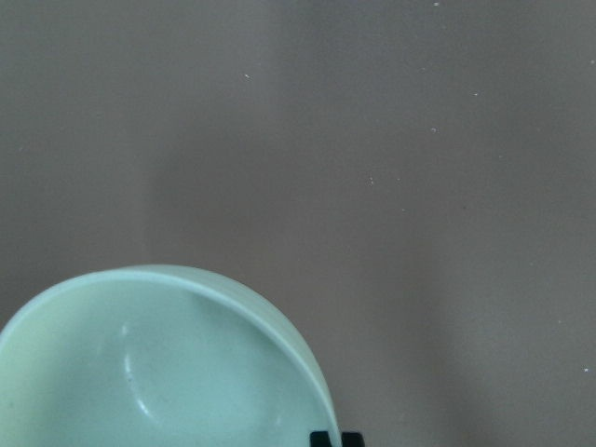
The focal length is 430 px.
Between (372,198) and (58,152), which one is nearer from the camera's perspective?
(372,198)

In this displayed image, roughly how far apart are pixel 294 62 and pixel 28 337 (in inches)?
9.03

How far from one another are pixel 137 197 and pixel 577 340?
32.5 centimetres

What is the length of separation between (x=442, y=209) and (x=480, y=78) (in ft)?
0.286

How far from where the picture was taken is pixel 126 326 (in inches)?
7.87

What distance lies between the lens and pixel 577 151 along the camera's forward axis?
0.269 metres

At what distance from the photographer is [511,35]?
272 mm

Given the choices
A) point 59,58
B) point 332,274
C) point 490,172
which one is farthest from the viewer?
point 59,58

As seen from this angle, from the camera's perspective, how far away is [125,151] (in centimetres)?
33.3

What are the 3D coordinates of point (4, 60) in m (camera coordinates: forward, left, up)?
(0.350, 0.241, 0.133)

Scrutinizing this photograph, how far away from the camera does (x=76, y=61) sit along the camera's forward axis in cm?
33.6

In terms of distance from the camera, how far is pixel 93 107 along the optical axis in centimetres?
33.6

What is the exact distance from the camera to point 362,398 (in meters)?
0.309

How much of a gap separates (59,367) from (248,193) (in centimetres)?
16.7

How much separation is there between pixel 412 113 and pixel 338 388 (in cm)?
20.1

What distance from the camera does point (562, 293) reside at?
0.910ft

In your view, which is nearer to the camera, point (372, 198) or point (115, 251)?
point (372, 198)

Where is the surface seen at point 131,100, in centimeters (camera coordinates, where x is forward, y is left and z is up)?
(32.9, 12.8, 9.3)

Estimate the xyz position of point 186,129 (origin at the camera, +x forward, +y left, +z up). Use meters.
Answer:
(0.322, 0.084, 0.069)

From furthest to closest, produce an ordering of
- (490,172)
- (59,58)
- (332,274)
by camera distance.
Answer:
(59,58) → (332,274) → (490,172)

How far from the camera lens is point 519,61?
0.894 feet

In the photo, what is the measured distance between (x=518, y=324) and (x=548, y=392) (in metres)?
0.049

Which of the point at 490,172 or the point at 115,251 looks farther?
the point at 115,251
